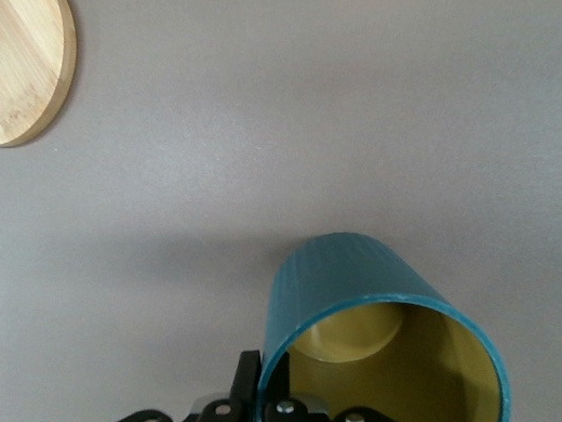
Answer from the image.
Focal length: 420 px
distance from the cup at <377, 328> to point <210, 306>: 4.3 inches
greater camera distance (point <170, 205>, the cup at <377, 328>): Point <170, 205>
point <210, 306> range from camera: 10.7 inches
